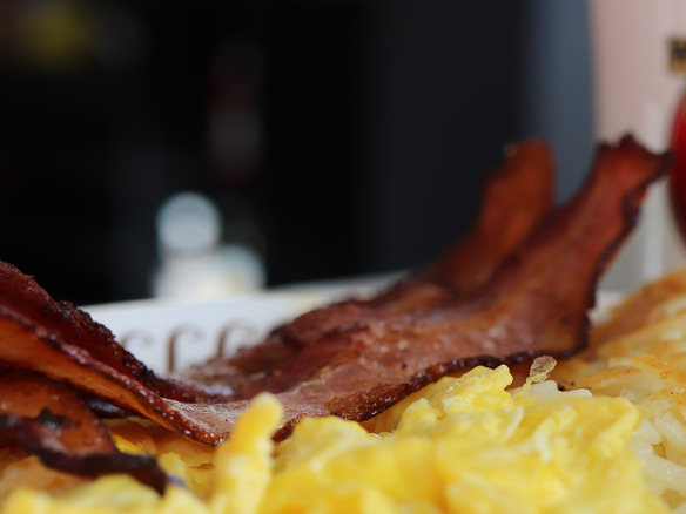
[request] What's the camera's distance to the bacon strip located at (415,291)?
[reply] 30.8 cm.
